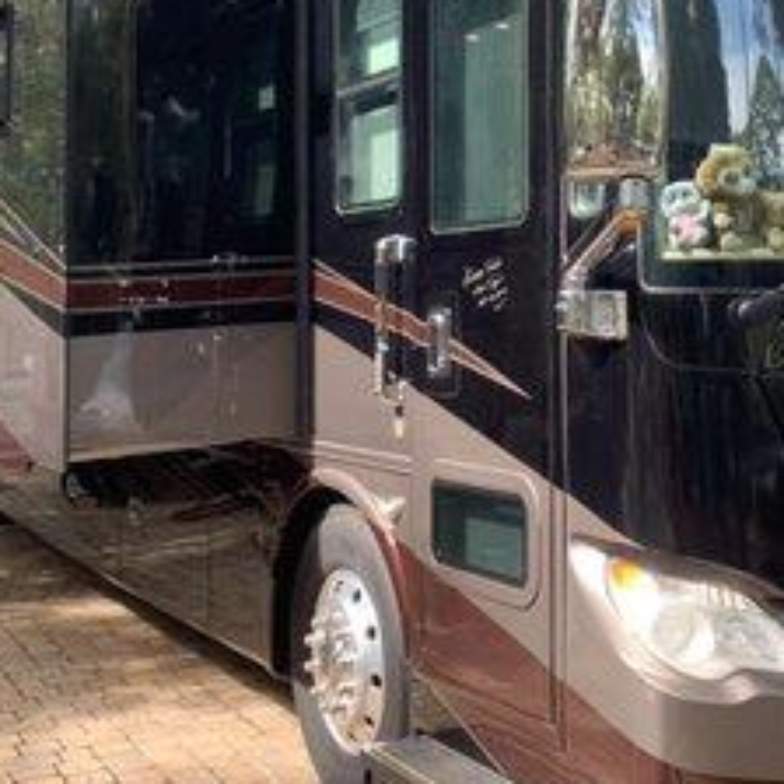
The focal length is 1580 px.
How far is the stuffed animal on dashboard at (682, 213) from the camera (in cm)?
314.3
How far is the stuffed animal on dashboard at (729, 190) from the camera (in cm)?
317.0
